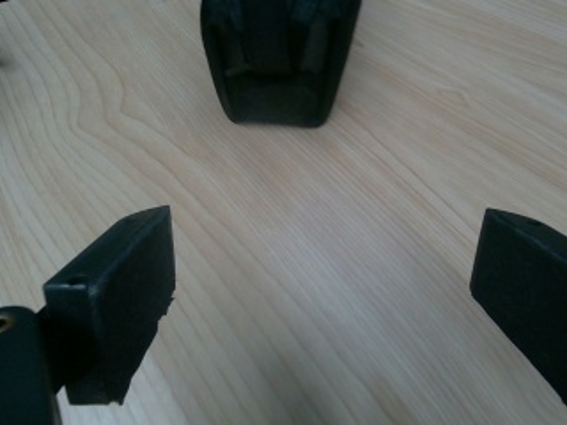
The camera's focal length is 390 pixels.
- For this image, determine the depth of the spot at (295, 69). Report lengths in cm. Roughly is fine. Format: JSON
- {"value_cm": 18}
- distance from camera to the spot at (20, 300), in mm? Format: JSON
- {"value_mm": 156}
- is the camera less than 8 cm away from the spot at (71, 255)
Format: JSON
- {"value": false}
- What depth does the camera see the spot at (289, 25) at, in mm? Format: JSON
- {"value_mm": 164}
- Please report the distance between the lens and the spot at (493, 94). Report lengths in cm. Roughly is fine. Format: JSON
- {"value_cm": 23}
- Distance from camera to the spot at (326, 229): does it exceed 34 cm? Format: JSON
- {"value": false}
